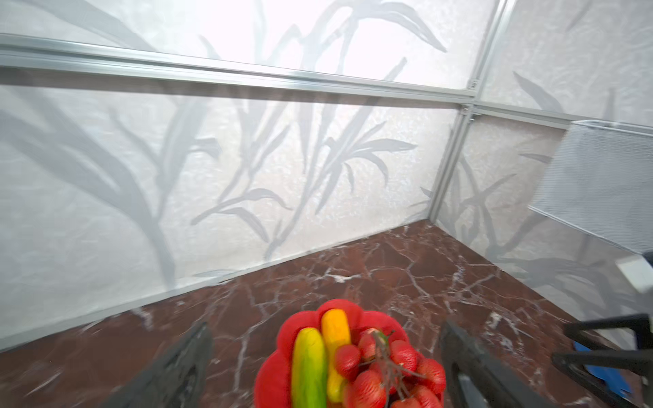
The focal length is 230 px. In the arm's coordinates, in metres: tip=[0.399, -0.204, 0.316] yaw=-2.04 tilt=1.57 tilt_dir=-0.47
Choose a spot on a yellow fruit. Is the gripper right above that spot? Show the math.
Yellow fruit: pixel (309, 350)
Spot straight below the gripper: below the image
Gap right in the image ≈ 0.004 m
Gap up in the image ≈ 0.154 m
Image right, in the arm's axes = (cos(yaw), sin(yaw)) = (cos(-2.04), sin(-2.04)) = (-0.452, -0.892)
Image up, in the arm's axes = (-sin(yaw), cos(yaw)) = (0.892, -0.452)
Move = gap right × image right + gap up × image up = 0.004 × (-0.452, -0.892) + 0.154 × (0.892, -0.452) = (0.136, -0.073) m
New position = tip + move = (0.399, -0.204) + (0.136, -0.073) = (0.535, -0.277) m
Length of the move = √(0.136² + (-0.073)²) = 0.154 m
Lined up (within 0.02 m)? 0.154 ≥ 0.02, so no
